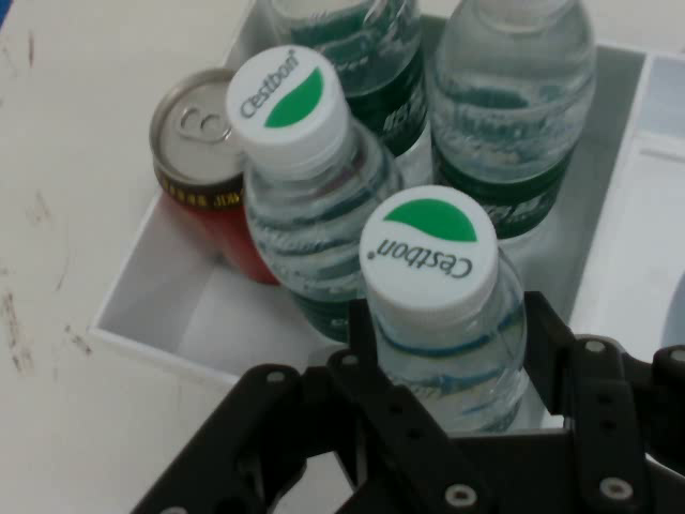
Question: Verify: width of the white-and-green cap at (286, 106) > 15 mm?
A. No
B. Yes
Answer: B

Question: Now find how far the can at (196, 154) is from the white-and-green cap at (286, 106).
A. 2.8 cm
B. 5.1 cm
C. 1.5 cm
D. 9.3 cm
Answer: D

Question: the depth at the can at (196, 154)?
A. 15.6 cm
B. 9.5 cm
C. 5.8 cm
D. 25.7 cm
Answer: D

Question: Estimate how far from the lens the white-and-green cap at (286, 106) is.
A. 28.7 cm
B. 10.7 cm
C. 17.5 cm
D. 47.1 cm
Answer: C

